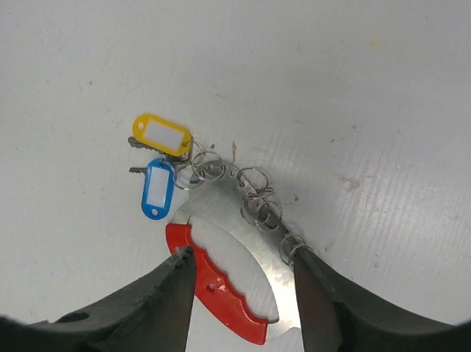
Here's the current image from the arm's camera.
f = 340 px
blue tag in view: Yes
